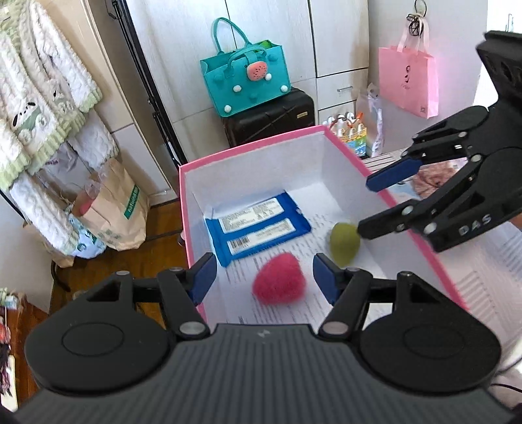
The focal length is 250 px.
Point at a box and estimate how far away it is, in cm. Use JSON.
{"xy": [254, 153], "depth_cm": 31.6}
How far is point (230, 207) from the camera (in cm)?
36.0
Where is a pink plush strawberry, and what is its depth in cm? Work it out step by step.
Location: (279, 282)
Edges: (251, 292), (303, 272)
Size in pixels = sqrt((303 - 251)**2 + (292 - 272)**2) = 56 px
Actual size ~ 6.2 cm
Depth = focal length * actual size / size in pixels = 250 * 6.2 / 56 = 27.7 cm
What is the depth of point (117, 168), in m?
0.94
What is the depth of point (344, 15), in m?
0.84
